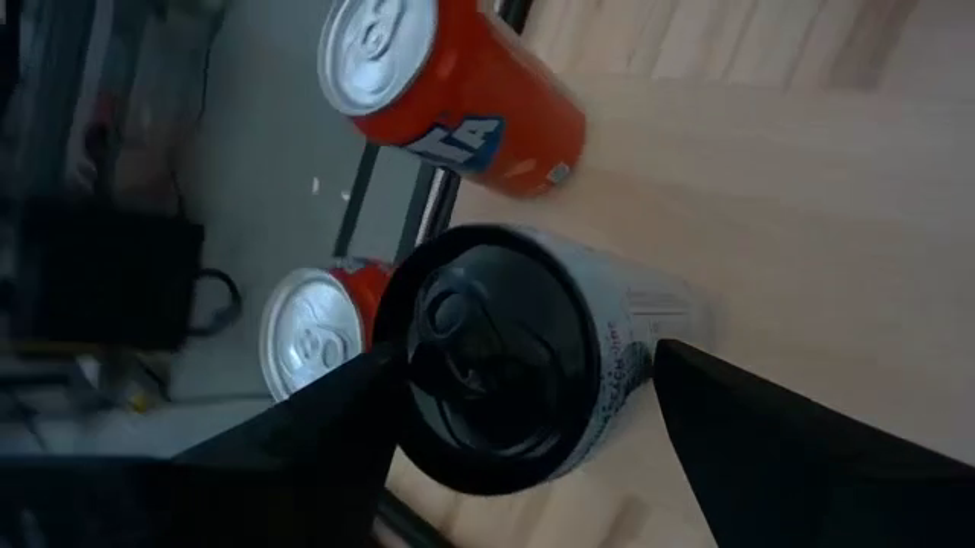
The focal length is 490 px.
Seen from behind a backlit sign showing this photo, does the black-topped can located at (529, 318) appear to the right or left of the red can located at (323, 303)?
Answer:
left
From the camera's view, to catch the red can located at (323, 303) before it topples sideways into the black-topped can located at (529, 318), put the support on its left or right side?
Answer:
right
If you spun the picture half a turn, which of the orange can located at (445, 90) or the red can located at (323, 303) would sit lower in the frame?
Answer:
the orange can
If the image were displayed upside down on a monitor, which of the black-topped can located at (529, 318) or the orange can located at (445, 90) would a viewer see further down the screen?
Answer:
the orange can
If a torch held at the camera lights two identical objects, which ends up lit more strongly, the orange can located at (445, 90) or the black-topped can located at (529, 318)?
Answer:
the black-topped can
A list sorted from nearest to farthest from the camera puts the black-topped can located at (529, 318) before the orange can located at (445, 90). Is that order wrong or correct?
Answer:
correct
